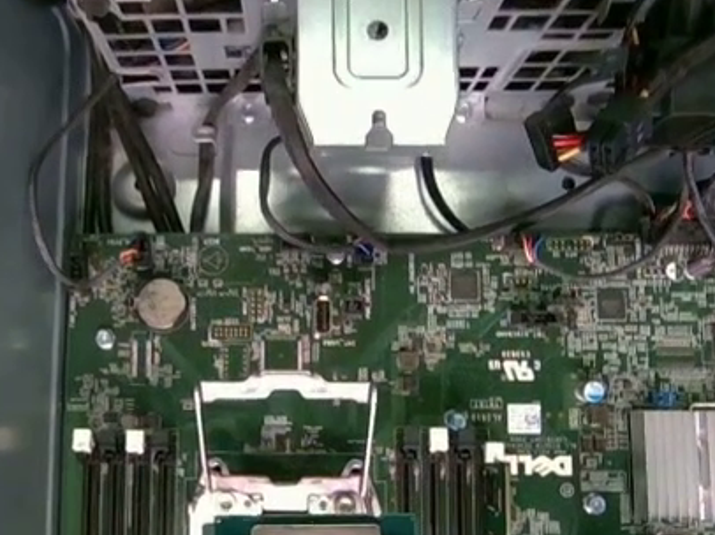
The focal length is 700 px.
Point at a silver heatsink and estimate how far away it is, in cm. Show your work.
Position in the image: (698, 467)
Endpoints: (700, 409), (700, 527)
Apparent span = 527 - 409 = 118 px
True span: about 4.4 cm
Depth = focal length * true span / apparent span = 700 * 4.4 / 118 = 26.1 cm
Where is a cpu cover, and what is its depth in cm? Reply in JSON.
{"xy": [286, 393], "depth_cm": 28.1}
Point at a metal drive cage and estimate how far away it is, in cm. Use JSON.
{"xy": [375, 27], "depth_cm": 21.3}
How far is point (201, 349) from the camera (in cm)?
28.5
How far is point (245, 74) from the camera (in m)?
0.275
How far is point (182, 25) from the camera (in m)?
0.244
